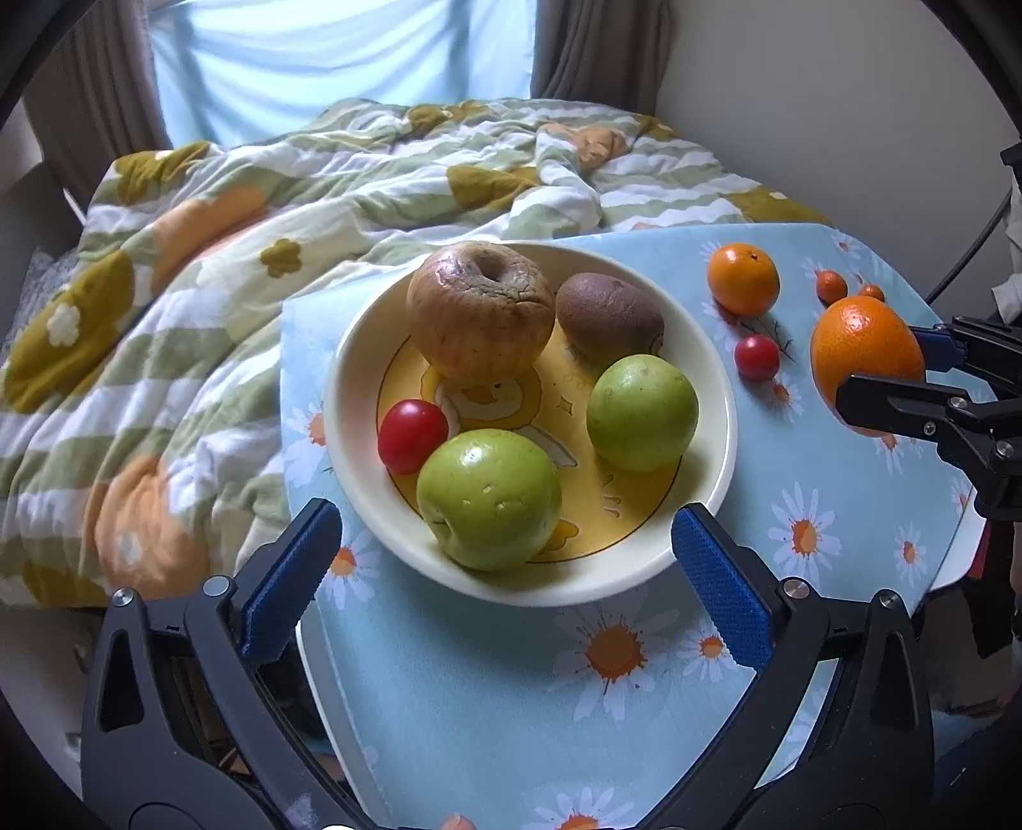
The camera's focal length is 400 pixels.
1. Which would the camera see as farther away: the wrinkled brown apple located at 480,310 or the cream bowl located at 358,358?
cream bowl
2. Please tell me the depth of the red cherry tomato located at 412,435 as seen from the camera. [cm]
16.5
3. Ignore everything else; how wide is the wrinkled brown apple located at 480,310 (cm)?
6.7
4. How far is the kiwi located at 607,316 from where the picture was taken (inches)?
7.7
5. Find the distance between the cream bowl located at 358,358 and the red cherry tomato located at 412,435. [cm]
5.4
